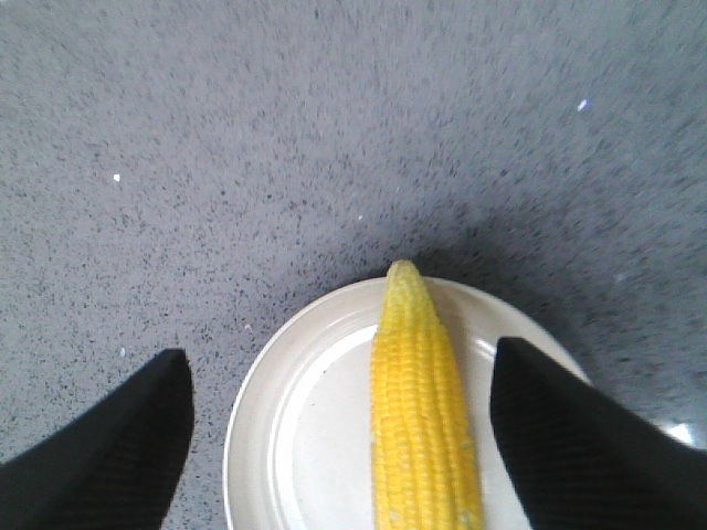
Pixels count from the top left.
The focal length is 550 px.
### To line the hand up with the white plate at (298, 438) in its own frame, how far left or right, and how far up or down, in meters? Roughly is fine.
0.02m to the left, then 0.14m down

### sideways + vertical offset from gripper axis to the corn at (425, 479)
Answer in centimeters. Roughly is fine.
4cm to the right, then 12cm down

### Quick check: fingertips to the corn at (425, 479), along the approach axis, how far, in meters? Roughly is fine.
0.09m

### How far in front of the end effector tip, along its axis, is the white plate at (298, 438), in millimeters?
145mm

